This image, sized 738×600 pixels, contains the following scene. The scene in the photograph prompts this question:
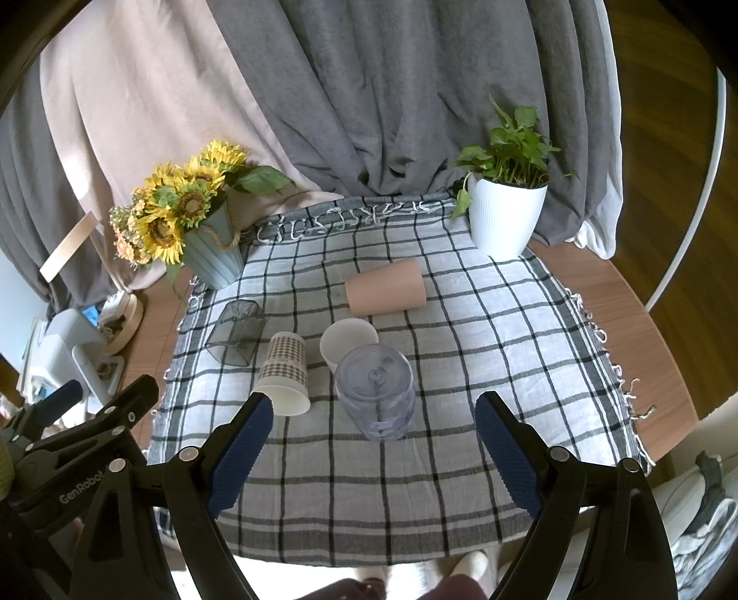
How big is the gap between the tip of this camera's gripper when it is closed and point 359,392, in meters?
0.102

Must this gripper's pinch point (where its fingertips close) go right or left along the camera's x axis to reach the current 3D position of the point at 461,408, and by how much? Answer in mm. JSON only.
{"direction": "right", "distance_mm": 109}

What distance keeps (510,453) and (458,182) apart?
2.046 feet

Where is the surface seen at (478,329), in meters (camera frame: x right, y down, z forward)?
(0.156, 0.019, 0.396)

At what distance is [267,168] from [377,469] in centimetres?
54.3

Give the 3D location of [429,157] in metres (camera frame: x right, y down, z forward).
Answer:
(0.109, -0.305, 0.477)

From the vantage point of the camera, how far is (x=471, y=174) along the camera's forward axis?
40.1 centimetres

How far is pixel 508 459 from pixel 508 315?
36.9 centimetres

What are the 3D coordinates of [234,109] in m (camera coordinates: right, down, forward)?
(-0.268, -0.402, 0.392)

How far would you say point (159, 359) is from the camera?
17.31 inches

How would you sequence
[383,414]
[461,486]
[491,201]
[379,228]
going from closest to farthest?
[383,414]
[461,486]
[491,201]
[379,228]

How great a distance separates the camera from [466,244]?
525 mm

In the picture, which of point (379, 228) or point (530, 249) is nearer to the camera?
point (530, 249)

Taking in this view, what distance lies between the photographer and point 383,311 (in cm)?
42.1

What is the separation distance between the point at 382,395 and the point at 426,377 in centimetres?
15.1

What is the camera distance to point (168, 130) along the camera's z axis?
373 millimetres

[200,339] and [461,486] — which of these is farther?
[200,339]

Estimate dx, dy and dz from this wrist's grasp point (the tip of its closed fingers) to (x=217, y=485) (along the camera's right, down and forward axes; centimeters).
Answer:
(-4.7, 1.3, -6.6)

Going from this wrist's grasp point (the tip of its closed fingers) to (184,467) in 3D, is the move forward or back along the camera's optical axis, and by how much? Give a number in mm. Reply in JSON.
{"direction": "back", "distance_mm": 67}

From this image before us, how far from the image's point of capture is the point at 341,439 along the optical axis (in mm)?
321

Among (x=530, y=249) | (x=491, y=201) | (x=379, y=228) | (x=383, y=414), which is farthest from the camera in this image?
(x=379, y=228)

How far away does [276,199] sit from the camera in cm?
57.6

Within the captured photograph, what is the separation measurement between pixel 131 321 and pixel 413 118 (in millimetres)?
730

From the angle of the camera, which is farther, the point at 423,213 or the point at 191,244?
the point at 423,213

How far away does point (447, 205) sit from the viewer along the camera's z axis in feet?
1.923

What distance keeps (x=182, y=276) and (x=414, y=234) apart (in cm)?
57.9

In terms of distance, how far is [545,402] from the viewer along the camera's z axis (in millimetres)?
308
